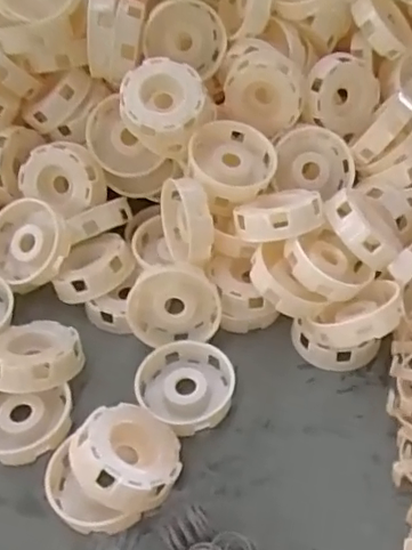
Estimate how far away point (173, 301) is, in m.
0.47
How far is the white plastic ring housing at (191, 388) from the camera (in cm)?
45.5
